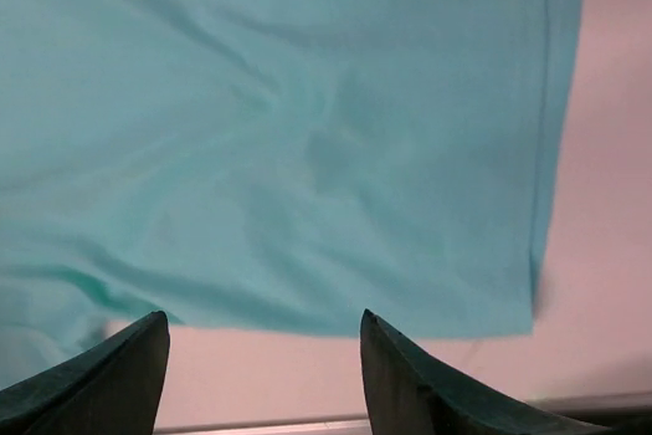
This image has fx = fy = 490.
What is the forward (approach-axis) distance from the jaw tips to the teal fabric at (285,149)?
Roughly 17.5 centimeters
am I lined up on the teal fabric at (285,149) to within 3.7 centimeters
Nope
